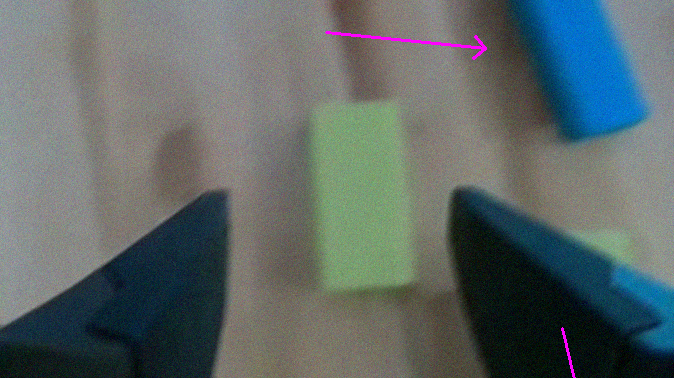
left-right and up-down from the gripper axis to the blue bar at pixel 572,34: right: 8.9 cm, up: 0.8 cm
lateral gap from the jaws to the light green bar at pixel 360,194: right: 1.4 cm
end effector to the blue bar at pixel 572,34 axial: 10.8 cm
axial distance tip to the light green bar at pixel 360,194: 7.9 cm
